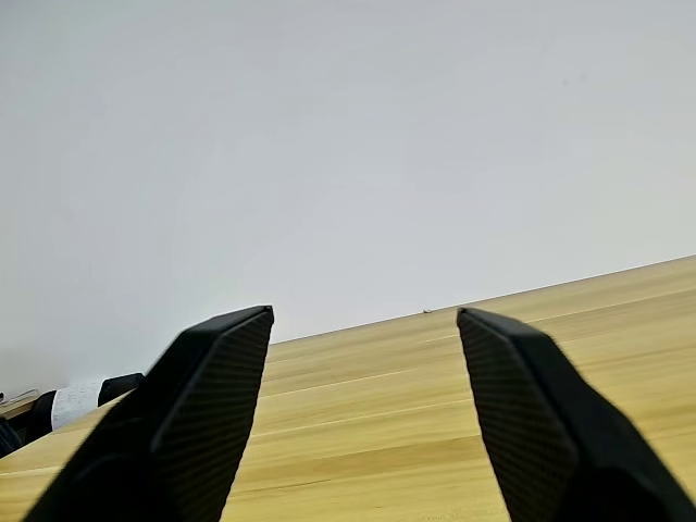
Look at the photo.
In this image, the depth of point (289, 484) is roughly 29.4 centimetres.
Of the pair point (255, 313) and point (356, 385), the one farther out is point (356, 385).
Point (419, 111) lies at roughly 70.2 centimetres from the camera.
Point (389, 383) is at a depth of 45.5 centimetres.
Of point (308, 438) and point (246, 218), the camera is closer to point (308, 438).
The direct distance between point (255, 313) and point (389, 383) works out to 39.6 centimetres.
Measured point to point, point (289, 484) and point (419, 111) are 70.9 centimetres apart.
